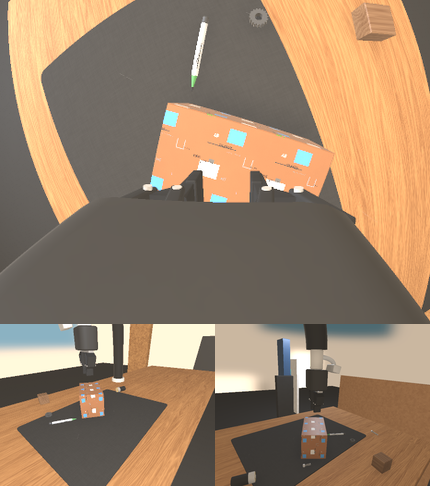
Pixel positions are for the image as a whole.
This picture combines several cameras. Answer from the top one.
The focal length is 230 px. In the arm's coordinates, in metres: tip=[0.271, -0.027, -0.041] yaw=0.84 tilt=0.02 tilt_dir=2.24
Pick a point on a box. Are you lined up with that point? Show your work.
Box: at (234, 154)
Spot straight below the gripper: (230, 167)
Offset right in the picture ≈ 0.003 m
Offset up in the picture ≈ 0.011 m
Picture right, in the arm's axes = (cos(yaw), sin(yaw)) = (cos(0.84), sin(0.84)) = (0.667, 0.745)
Picture up, in the arm's axes = (-sin(yaw), cos(yaw)) = (-0.745, 0.667)
Move = offset right × picture right + offset up × picture up = 0.003 × (0.667, 0.745) + 0.011 × (-0.745, 0.667) = (-0.006, 0.010) m
New position = tip + move = (0.271, -0.027) + (-0.006, 0.010) = (0.265, -0.017) m
Distance to move = √((-0.006)² + 0.010²) = 0.012 m
Lined up (within 0.02 m)? 0.012 < 0.02, so yes
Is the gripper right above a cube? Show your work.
Cube: at (373, 22)
Spot straight below the gripper: (230, 167)
Offset right in the picture ≈ 0.163 m
Offset up in the picture ≈ 0.157 m
Picture right, in the arm's axes = (cos(yaw), sin(yaw)) = (cos(0.84), sin(0.84)) = (0.667, 0.745)
Picture up, in the arm's axes = (-sin(yaw), cos(yaw)) = (-0.745, 0.667)
Move = offset right × picture right + offset up × picture up = 0.163 × (0.667, 0.745) + 0.157 × (-0.745, 0.667) = (-0.008, 0.226) m
New position = tip + move = (0.271, -0.027) + (-0.008, 0.226) = (0.263, 0.199) m
Distance to move = √((-0.008)² + 0.226²) = 0.226 m
Lined up (within 0.02 m)? 0.226 ≥ 0.02, so no
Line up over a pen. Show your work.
Pen: at (199, 49)
Spot straight below the gripper: (230, 167)
Offset right in the picture ≈ -0.040 m
Offset up in the picture ≈ 0.118 m
Picture right, in the arm's axes = (cos(yaw), sin(yaw)) = (cos(0.84), sin(0.84)) = (0.667, 0.745)
Picture up, in the arm's axes = (-sin(yaw), cos(yaw)) = (-0.745, 0.667)
Move = offset right × picture right + offset up × picture up = -0.040 × (0.667, 0.745) + 0.118 × (-0.745, 0.667) = (-0.115, 0.049) m
New position = tip + move = (0.271, -0.027) + (-0.115, 0.049) = (0.156, 0.022) m
Distance to move = √((-0.115)² + 0.049²) = 0.125 m
Lined up to begin with (within 0.02 m)? 0.125 ≥ 0.02, so no
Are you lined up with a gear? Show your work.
Gear: at (260, 14)
Spot straight below the gripper: (230, 167)
Offset right in the picture ≈ 0.032 m
Offset up in the picture ≈ 0.162 m
Picture right, in the arm's axes = (cos(yaw), sin(yaw)) = (cos(0.84), sin(0.84)) = (0.667, 0.745)
Picture up, in the arm's axes = (-sin(yaw), cos(yaw)) = (-0.745, 0.667)
Move = offset right × picture right + offset up × picture up = 0.032 × (0.667, 0.745) + 0.162 × (-0.745, 0.667) = (-0.099, 0.132) m
New position = tip + move = (0.271, -0.027) + (-0.099, 0.132) = (0.172, 0.105) m
Distance to move = √((-0.099)² + 0.132²) = 0.165 m
Lined up (within 0.02 m)? 0.165 ≥ 0.02, so no
